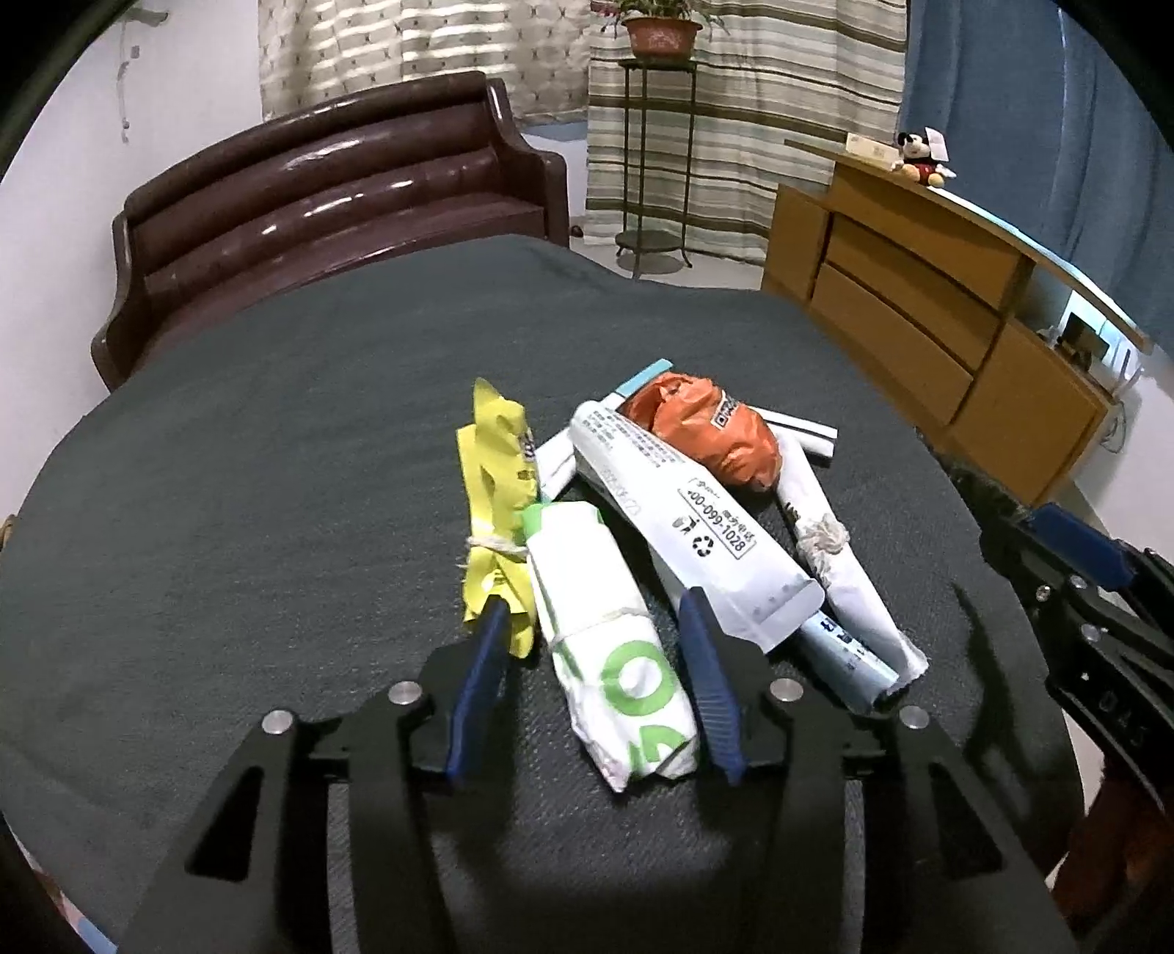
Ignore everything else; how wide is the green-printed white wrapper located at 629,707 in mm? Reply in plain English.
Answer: I'd say 26 millimetres.
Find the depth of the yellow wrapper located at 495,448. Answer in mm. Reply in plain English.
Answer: Depth: 142 millimetres.
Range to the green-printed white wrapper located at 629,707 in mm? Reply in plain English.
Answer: The depth is 92 millimetres.
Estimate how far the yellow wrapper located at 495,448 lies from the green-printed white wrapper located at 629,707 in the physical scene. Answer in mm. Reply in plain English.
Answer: Close to 89 millimetres.
